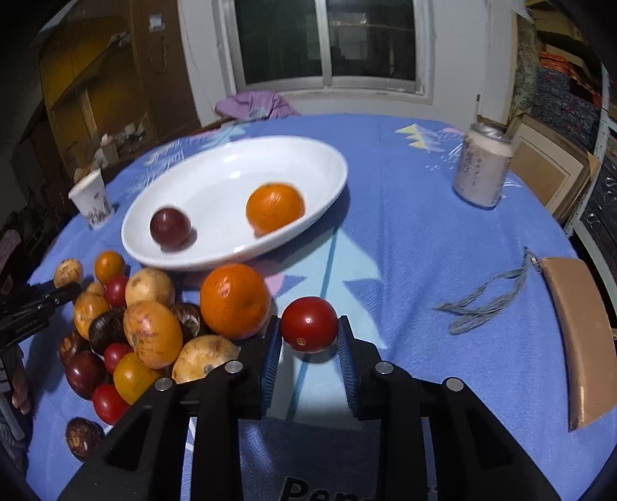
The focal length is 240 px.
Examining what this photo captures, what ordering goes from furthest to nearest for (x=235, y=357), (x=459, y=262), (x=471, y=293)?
(x=459, y=262)
(x=471, y=293)
(x=235, y=357)

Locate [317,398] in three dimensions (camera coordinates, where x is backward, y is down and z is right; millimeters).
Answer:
(-117, 76, 4)

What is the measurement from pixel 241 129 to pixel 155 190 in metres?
0.30

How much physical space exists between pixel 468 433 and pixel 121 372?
16.7cm

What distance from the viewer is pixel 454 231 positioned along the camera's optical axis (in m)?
0.20

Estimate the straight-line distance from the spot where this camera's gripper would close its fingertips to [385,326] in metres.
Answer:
0.05

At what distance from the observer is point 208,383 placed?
65mm

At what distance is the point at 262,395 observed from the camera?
0.07 metres

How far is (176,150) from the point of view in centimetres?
47.3

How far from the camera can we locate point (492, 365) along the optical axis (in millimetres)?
110

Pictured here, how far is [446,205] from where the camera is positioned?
229mm

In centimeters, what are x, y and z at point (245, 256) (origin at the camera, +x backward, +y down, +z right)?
(-15.9, -0.5, -4.4)

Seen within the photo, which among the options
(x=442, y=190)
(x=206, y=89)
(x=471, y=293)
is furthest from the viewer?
(x=206, y=89)

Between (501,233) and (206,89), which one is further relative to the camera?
(206,89)

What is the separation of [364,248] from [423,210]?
0.297 feet

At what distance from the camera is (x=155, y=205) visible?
10.01 inches

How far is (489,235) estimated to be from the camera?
19.1 centimetres

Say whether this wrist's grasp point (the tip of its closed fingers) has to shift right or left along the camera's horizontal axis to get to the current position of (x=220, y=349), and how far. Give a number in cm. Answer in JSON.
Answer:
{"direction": "left", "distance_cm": 4.7}

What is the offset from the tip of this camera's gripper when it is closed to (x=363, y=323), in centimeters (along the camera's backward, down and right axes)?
(-1.8, 0.2, 3.3)

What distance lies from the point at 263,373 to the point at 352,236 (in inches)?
6.01

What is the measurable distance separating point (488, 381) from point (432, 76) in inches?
56.20

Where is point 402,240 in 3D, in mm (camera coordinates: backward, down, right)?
(-196, -20, 80)

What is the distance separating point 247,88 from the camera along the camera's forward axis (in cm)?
116.3

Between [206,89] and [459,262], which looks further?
[206,89]

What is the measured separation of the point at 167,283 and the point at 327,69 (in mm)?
1412

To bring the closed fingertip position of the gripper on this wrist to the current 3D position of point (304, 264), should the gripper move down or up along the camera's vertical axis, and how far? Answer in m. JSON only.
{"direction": "up", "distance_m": 0.036}

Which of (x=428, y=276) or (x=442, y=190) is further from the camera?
(x=442, y=190)
